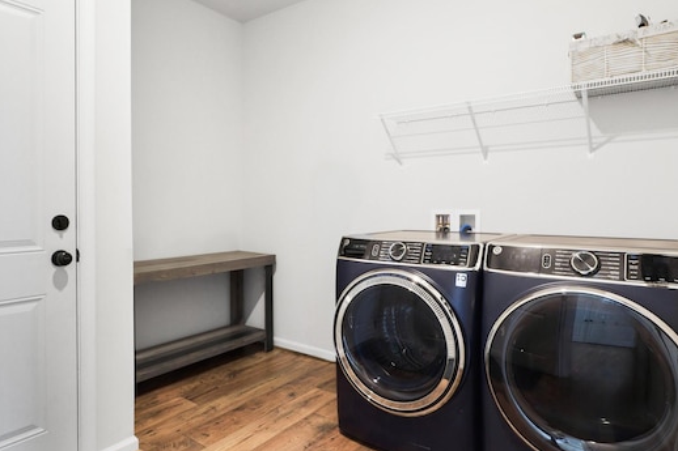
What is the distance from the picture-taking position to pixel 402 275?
5.85 ft

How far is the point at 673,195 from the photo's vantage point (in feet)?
6.25

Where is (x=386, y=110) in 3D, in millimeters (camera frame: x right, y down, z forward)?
(292, -713, 2688)

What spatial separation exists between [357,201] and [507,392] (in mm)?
1537

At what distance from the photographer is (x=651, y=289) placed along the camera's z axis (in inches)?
53.1

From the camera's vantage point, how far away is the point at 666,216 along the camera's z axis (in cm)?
192

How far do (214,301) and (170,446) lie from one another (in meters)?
1.36

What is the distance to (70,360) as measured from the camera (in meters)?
1.65

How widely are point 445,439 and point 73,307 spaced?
153 cm

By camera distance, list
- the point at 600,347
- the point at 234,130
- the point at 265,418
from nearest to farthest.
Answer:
the point at 600,347 → the point at 265,418 → the point at 234,130

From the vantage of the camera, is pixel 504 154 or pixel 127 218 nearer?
pixel 127 218

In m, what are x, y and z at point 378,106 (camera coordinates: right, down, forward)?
(0.25, -0.74, 2.71)

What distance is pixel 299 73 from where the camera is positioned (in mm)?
3053

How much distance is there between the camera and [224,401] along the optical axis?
237 centimetres

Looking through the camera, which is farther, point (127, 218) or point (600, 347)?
point (127, 218)

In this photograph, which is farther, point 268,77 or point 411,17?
point 268,77

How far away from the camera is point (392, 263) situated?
1841mm

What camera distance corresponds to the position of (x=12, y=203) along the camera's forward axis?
1487mm

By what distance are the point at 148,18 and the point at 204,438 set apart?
2484 millimetres

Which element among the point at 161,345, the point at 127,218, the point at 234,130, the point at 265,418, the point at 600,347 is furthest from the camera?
the point at 234,130

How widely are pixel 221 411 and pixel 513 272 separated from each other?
5.31ft

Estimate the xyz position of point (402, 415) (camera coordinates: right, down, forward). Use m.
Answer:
(0.25, 0.77, 1.81)

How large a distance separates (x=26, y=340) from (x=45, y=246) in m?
0.34
